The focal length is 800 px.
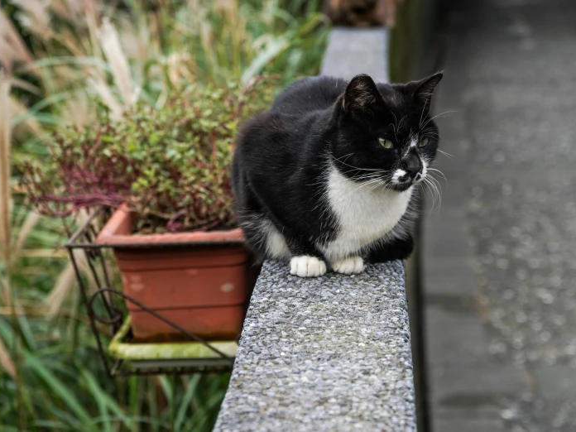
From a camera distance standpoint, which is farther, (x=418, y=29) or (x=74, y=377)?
(x=418, y=29)

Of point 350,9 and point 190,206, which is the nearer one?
point 190,206

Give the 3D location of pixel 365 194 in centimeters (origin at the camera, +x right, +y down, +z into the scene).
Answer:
(18, -5, 183)

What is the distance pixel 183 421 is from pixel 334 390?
1557 mm

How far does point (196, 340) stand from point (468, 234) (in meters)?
3.40

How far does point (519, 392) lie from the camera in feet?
12.5

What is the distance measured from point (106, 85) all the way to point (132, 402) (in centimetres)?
112

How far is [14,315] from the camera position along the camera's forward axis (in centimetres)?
250

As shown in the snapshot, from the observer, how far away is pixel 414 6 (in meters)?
5.10

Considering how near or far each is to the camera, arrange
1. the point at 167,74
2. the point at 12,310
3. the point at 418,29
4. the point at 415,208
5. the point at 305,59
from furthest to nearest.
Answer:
the point at 418,29 > the point at 305,59 > the point at 167,74 > the point at 12,310 > the point at 415,208

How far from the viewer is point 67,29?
4.25m

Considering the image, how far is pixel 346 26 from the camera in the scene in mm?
3999

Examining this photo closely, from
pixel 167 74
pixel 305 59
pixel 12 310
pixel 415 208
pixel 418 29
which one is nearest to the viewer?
pixel 415 208

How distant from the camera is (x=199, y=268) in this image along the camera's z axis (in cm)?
218

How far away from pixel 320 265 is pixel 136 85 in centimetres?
181

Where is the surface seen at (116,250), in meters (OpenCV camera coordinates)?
(-0.47, 0.09, 2.16)

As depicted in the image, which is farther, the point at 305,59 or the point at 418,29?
the point at 418,29

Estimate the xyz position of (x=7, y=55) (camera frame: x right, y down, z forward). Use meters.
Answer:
(-1.12, -0.64, 3.17)

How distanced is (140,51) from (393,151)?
1992mm

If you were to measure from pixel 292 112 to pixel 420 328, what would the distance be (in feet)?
7.59

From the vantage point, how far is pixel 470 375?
13.1 ft

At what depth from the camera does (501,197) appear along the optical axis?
5.61 metres

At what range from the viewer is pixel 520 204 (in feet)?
18.0
